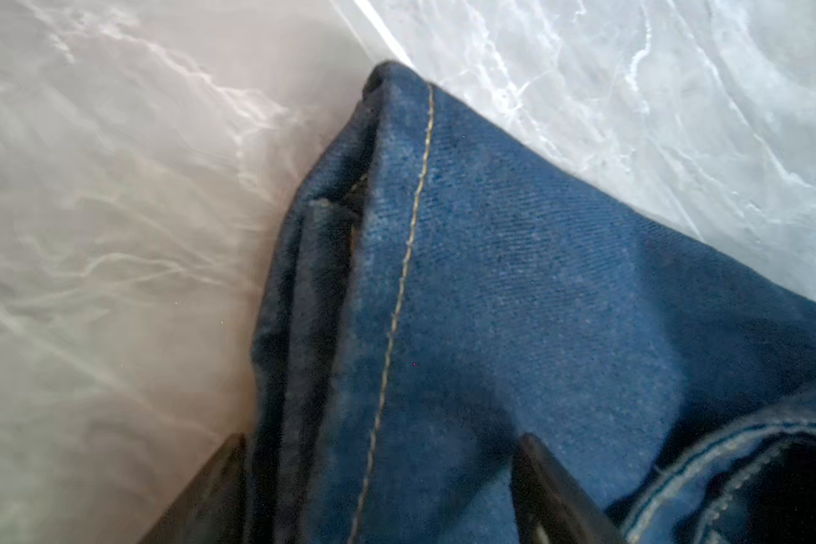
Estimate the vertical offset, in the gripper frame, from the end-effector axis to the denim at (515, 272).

up 2.7 centimeters

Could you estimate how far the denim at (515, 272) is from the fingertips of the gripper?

5.3 centimeters

